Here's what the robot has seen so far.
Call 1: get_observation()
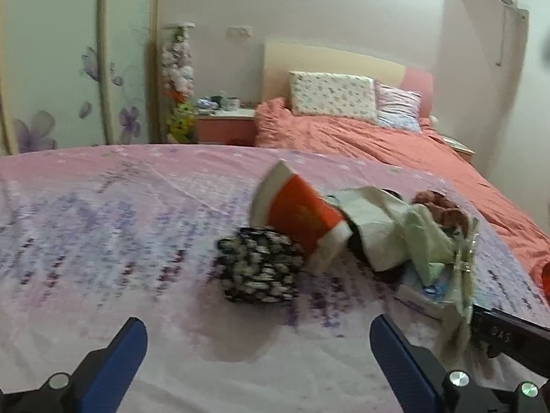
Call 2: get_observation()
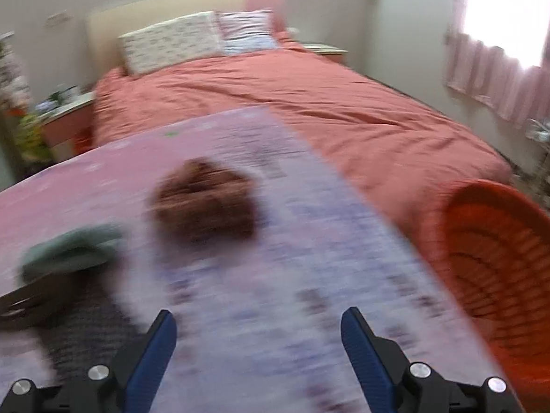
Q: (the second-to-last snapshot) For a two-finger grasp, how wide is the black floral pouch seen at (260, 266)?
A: around 7 cm
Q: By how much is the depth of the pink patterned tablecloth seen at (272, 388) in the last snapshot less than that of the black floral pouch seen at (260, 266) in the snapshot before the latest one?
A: 6 cm
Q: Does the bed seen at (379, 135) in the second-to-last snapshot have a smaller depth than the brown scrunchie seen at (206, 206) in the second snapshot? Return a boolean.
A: false
